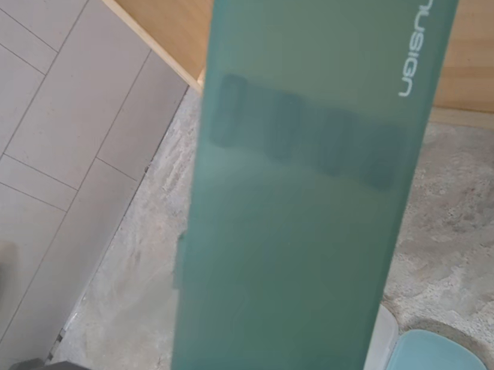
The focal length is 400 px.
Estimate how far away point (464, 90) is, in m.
0.20
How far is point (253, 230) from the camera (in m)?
0.14
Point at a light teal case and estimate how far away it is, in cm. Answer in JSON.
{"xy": [332, 19], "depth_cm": 11.9}
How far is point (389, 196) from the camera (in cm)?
13.1
